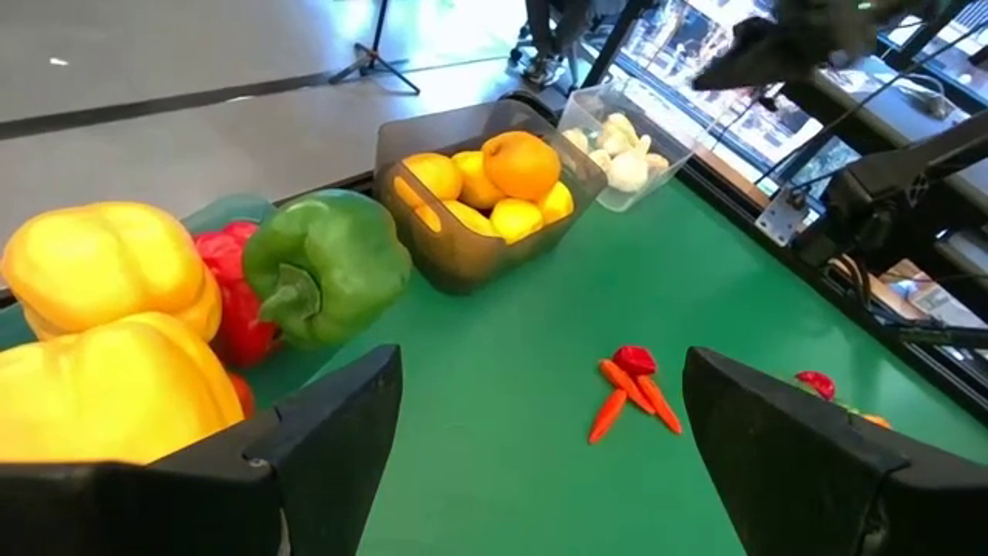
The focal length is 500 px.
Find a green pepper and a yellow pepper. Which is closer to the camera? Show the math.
Green pepper: at (328, 261), depth ≈ 23.2 cm
Yellow pepper: at (101, 264), depth ≈ 20.1 cm
Depths: 20.1 < 23.2
Closer: yellow pepper
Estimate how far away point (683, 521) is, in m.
0.363
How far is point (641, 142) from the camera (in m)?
0.594
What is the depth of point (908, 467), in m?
0.060
